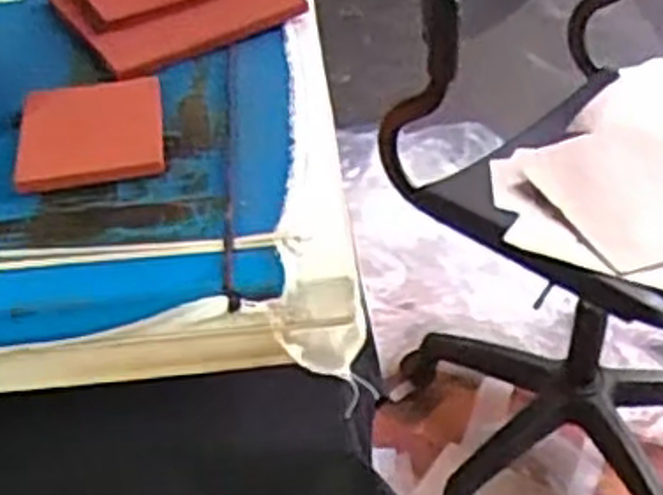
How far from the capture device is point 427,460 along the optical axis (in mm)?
1572

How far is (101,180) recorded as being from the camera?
20.45 inches

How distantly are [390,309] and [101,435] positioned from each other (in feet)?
3.991

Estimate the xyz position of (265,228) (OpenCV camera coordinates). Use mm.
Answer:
(-32, -9, 483)

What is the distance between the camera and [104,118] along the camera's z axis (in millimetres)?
557

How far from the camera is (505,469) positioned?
1.474 meters

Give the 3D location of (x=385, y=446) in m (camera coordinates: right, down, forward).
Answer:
(0.082, 0.307, 1.546)

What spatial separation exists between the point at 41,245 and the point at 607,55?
2.387m

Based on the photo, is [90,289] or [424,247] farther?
[424,247]

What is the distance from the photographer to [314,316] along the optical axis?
0.467 meters

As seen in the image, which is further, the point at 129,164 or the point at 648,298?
the point at 648,298

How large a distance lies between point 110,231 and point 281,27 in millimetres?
206

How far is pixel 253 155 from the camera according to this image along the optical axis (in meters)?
0.532

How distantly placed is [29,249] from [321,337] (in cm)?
14.6

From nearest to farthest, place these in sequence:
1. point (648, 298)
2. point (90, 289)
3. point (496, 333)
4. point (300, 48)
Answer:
1. point (90, 289)
2. point (300, 48)
3. point (648, 298)
4. point (496, 333)

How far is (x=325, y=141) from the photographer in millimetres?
545

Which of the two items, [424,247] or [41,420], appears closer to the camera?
[41,420]

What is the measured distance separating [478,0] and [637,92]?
0.274 m

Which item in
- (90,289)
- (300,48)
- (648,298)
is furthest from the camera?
(648,298)

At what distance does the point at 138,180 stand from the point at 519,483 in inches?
42.99

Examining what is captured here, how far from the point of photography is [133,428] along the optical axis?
0.541 meters

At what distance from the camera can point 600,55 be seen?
2.585 meters

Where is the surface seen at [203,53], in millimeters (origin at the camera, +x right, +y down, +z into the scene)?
(-79, -119, 620)
